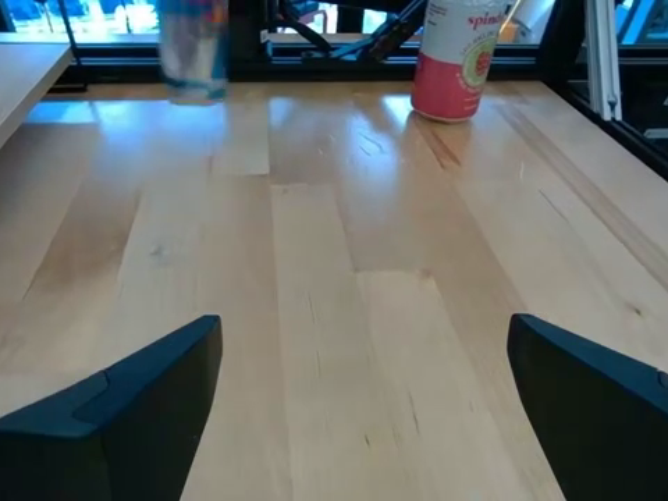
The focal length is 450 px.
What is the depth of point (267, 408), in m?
0.204
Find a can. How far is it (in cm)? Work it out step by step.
Position in the image: (465, 21)
Edges: (420, 51), (490, 63)
Apparent span = √((490 - 420)² + (63 - 51)²) = 71 px
True span ≈ 6.2 cm
Distance from the camera = focal length · true span / apparent span = 450 · 6.2 / 71 = 39.3 cm
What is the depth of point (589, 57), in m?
0.467
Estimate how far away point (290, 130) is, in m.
0.407
